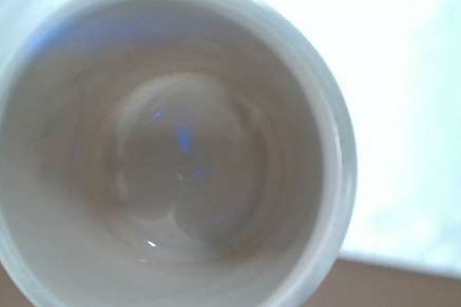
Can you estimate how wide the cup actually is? The breadth of the cup is about 10.6 centimetres.
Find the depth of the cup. The cup appears at a camera distance of 18.8 centimetres.
